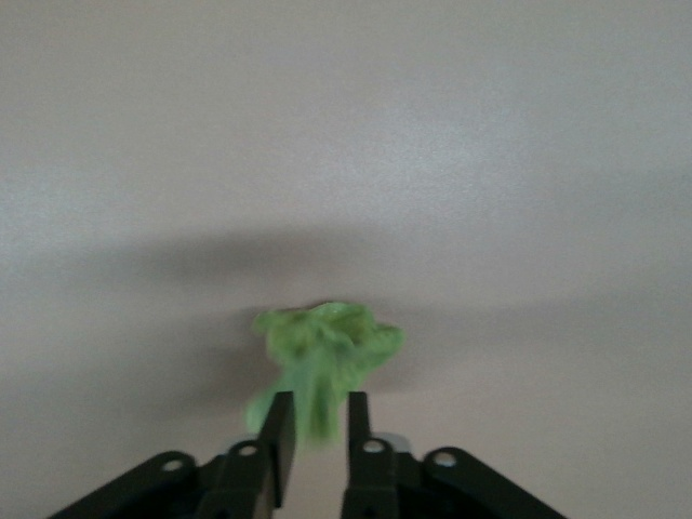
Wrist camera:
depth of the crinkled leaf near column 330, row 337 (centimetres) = 20.2
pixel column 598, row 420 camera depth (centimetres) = 28.2
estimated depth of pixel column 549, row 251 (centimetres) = 26.8
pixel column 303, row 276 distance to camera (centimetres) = 26.6
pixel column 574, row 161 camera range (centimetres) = 26.2
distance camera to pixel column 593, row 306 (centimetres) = 27.3
